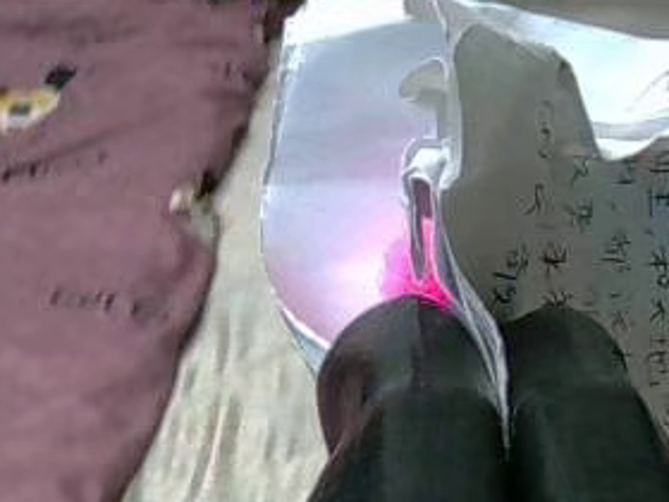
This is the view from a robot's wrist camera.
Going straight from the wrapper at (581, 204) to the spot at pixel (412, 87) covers 2.5 centimeters.
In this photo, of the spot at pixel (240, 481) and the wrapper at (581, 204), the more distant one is the spot at pixel (240, 481).
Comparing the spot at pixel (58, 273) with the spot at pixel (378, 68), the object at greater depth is the spot at pixel (58, 273).
